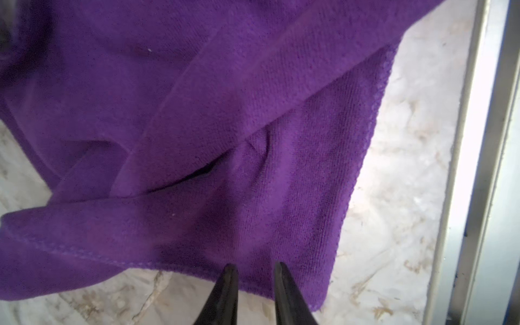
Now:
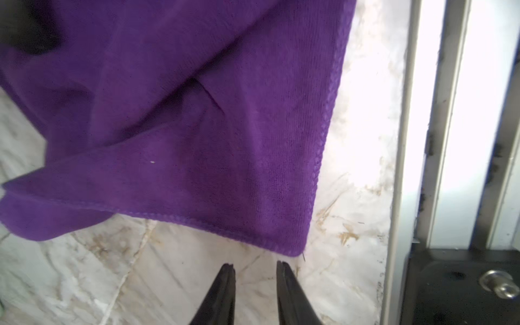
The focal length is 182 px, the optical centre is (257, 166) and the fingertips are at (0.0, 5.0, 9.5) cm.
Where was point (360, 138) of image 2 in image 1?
[403, 217]
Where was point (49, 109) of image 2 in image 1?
[64, 160]
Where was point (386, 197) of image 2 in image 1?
[424, 275]
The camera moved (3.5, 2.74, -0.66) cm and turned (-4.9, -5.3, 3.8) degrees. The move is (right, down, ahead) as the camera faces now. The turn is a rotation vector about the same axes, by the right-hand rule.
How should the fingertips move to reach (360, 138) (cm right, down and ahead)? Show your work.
Match in image 1: (403, 217)
Lens distortion: small
Corrected for the turn = (403, 217) rotated by (4.9, 5.3, -3.8) degrees = (433, 193)
Disparity in x = 433 - 360 = 73 px
Pixels from centre = 433 - 257 = 176 px
Depth = (focal length * move right - pixels from centre * move ahead) / disparity = (182 * 3.5 - 176 * (-0.66)) / 73 = (637 - (-116.16)) / 73 = 753.16 / 73 = 10.3 cm
Right of the camera = (x - centre x) * depth / focal length = (360 - 257) * 10.3 / 182 = 5.8 cm
Down from the camera = (y - centre y) * depth / focal length = (138 - 166) * 10.3 / 182 = -1.6 cm
Offset = (right, down, depth) - fingertips = (5.8, -1.6, 10.3) - (0.0, 5.0, 9.5) = (5.8, -6.6, 0.8) cm
Would closing now pinch that exact spot? no
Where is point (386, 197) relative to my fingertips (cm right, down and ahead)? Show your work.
Match in image 1: (424, 275)
Lens distortion: small
Corrected for the turn = (424, 275) rotated by (4.9, 5.3, -3.8) degrees = (456, 252)
Disparity in x = 456 - 386 = 70 px
Pixels from centre = 456 - 257 = 199 px
Depth = (focal length * move right - pixels from centre * move ahead) / disparity = (182 * 3.5 - 199 * (-0.66)) / 70 = (637 - (-131.34)) / 70 = 768.34 / 70 = 11.0 cm
Right of the camera ≈ 7.8 cm
Down from the camera ≈ 1.7 cm
Offset = (right, down, depth) - fingertips = (7.8, 1.7, 11.0) - (0.0, 5.0, 9.5) = (7.8, -3.3, 1.5) cm
Would closing now pinch that exact spot? no
